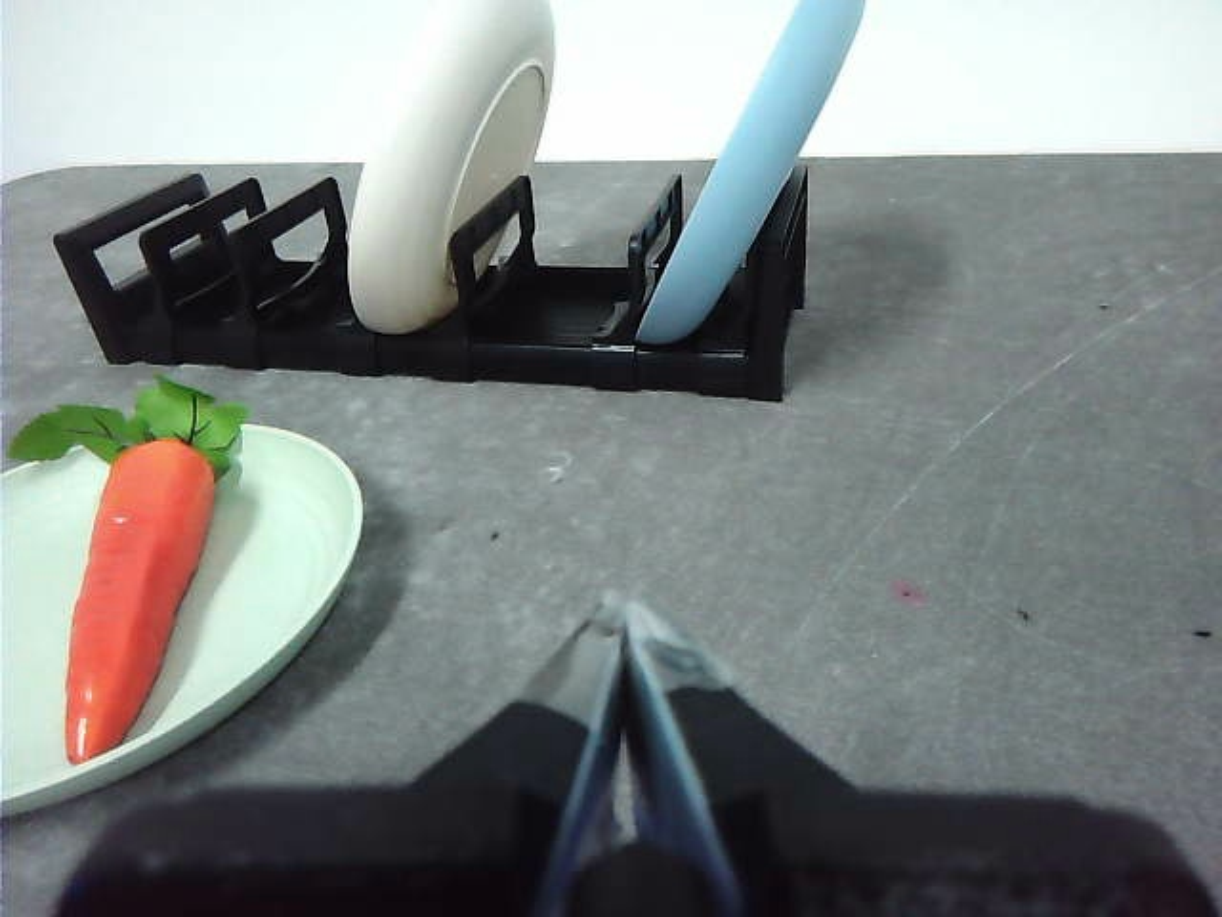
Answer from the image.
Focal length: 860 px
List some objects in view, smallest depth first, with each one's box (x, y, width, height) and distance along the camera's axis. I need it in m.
1. orange toy carrot: [10, 378, 236, 386], 0.318 m
2. blue plate: [638, 0, 227, 344], 0.330 m
3. white plate: [0, 424, 363, 390], 0.350 m
4. white plate: [348, 0, 206, 334], 0.373 m
5. black dish rack: [55, 166, 753, 235], 0.502 m

